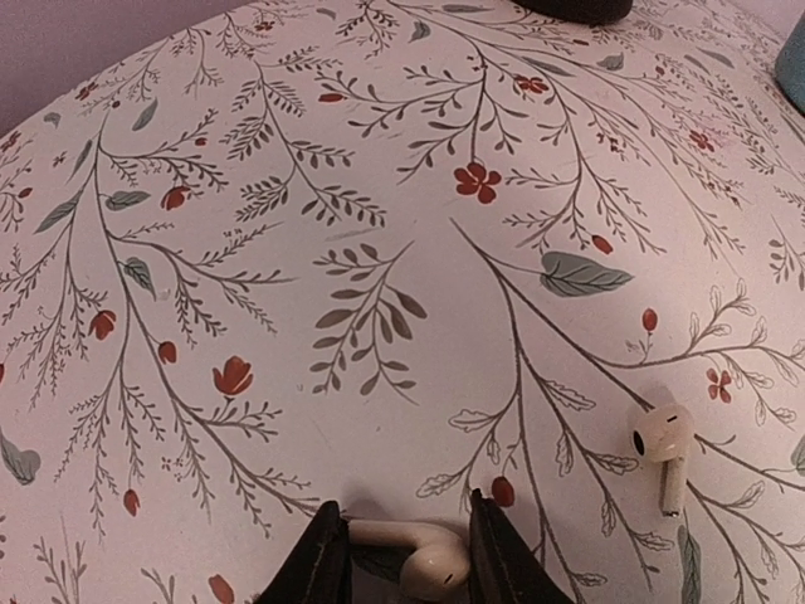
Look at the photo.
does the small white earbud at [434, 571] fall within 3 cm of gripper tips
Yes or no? Yes.
